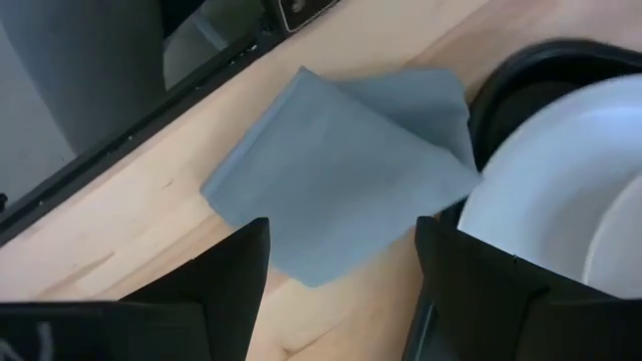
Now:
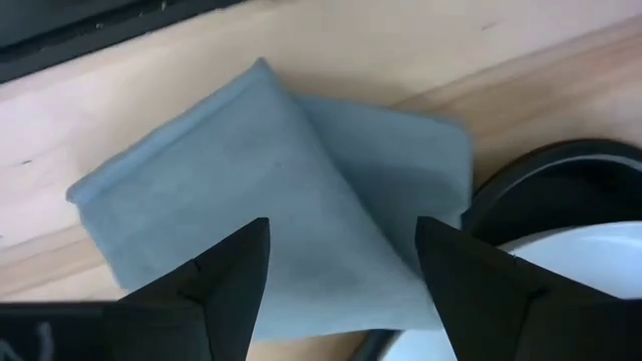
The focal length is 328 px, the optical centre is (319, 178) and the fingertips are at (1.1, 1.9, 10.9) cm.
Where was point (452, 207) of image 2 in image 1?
[460, 117]
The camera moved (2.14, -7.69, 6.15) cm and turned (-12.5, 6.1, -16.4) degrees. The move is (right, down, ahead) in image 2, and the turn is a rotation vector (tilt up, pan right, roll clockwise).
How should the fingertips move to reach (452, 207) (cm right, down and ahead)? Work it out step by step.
In image 1: (460, 117)
Lens distortion: small
With the camera's turn undone = (460, 117) rotated by (12.5, -6.1, 16.4) degrees = (448, 83)
Parallax in y = 83 - 207 = -124 px
Pixels from centre = 83 - 178 = -95 px
Depth = (focal length * move down - pixels from centre * move ahead) / parallax = (328 * (-7.69) - (-95) * 6.15) / (-124) = (-2522.32 - (-584.25)) / (-124) = -1938.07 / (-124) = 15.6 cm
Right of the camera = (x - centre x) * depth / focal length = (452 - 319) * 15.6 / 328 = 6.3 cm
Down from the camera = (y - centre y) * depth / focal length = (207 - 178) * 15.6 / 328 = 1.4 cm
From the fingertips = (right, down, depth) - fingertips = (6.3, 1.4, 15.6) - (1.1, 1.9, 10.9) = (5.2, -0.5, 4.7) cm
If I closed now, would that point be between the fingertips? no
